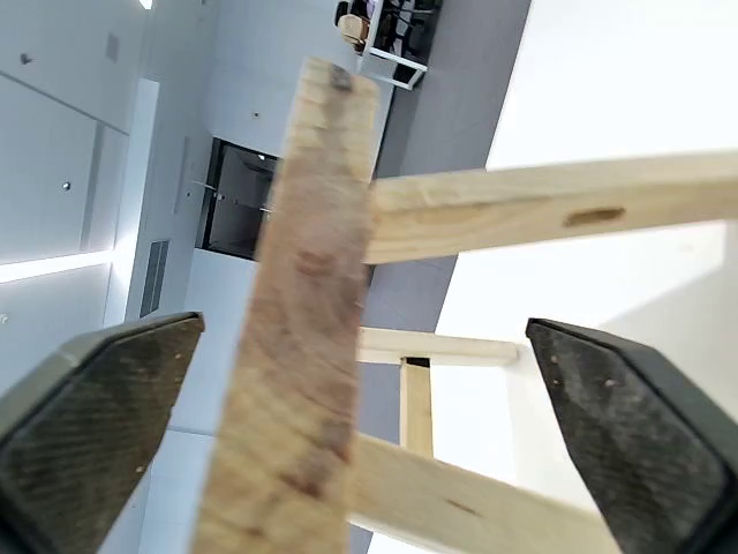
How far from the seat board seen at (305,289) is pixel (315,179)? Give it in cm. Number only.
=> 3.3
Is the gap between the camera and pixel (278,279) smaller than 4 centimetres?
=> No
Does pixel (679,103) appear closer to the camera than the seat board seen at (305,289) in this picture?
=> No
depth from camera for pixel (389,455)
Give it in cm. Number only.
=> 12.2
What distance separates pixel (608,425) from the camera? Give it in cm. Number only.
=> 6.8
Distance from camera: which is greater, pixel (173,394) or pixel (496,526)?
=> pixel (496,526)
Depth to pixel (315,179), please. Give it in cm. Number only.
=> 8.6
